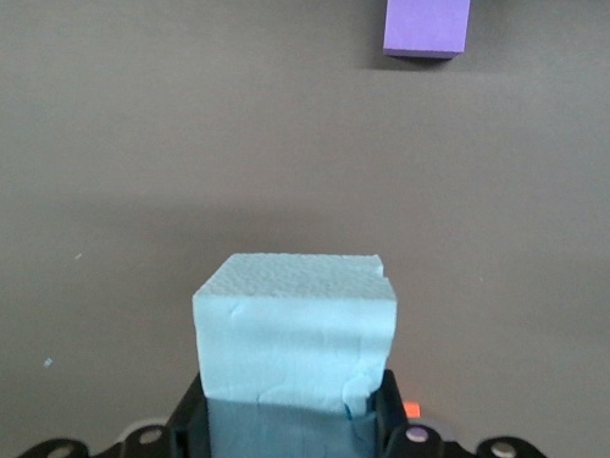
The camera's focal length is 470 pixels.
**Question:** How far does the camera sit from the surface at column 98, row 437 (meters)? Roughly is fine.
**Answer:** 0.59 m

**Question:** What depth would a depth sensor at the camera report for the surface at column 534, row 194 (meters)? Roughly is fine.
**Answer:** 0.43 m

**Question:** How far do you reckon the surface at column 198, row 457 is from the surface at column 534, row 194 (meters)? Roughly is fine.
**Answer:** 0.39 m

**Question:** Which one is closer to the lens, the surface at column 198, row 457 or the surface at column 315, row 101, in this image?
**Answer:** The surface at column 198, row 457

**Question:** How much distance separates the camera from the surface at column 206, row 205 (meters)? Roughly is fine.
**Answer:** 0.49 m

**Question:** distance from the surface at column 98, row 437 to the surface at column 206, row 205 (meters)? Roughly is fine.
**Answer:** 0.34 m

